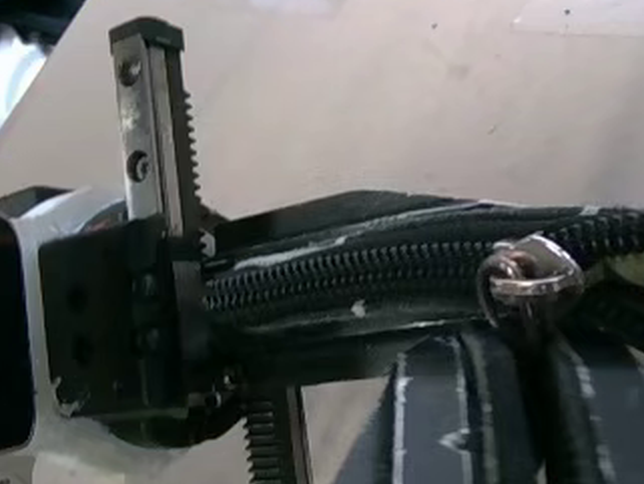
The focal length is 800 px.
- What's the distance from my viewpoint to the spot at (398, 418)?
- Around 7.0 centimeters
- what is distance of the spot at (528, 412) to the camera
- Around 7.2 centimeters
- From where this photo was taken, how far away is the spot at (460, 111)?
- Around 28.8 centimeters
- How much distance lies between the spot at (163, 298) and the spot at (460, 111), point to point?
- Around 17.5 centimeters
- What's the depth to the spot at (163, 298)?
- Around 14.3 centimeters
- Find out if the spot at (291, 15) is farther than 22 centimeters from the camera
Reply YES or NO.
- YES
